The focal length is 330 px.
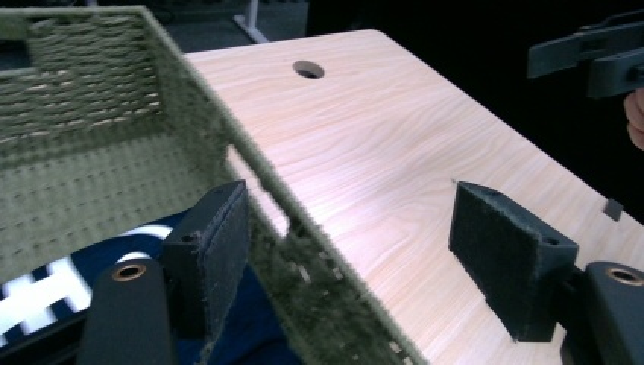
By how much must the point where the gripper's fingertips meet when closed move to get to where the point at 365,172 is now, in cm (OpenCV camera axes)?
(4.1, -1.9, 27.8)

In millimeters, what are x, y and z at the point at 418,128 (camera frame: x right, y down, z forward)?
(140, -79, 481)

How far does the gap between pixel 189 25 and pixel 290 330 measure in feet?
6.574

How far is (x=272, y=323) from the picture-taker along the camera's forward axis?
0.204 m

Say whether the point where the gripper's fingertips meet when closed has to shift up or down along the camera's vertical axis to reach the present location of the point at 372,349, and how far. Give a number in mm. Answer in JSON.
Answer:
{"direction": "down", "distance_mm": 77}

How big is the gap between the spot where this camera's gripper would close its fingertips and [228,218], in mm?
46

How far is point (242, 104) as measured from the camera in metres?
0.414

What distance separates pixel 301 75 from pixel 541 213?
1.292 ft

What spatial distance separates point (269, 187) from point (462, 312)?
22.7 centimetres

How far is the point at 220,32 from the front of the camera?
73.06 inches

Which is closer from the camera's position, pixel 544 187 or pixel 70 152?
pixel 70 152

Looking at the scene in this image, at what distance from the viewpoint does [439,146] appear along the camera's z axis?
0.466 m

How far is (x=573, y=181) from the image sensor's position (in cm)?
49.9

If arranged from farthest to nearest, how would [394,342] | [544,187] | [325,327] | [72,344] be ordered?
1. [544,187]
2. [325,327]
3. [394,342]
4. [72,344]

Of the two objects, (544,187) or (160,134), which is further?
(544,187)

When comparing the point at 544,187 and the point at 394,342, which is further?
the point at 544,187

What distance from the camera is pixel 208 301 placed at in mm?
72

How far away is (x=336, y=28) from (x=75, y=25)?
1518mm

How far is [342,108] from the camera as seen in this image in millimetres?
463

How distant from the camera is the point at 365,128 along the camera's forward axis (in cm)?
44.7

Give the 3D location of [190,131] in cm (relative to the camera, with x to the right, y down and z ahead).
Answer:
(-11.7, -4.5, 29.2)

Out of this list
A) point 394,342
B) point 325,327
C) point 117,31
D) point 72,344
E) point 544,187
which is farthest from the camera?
point 544,187

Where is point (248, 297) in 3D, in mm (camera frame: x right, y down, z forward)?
(-48, 74, 213)

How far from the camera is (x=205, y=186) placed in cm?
31.2

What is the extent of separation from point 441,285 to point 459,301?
0.022m

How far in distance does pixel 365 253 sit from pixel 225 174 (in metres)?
0.152

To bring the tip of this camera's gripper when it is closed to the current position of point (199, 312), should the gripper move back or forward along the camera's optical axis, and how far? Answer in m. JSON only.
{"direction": "back", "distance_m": 0.043}
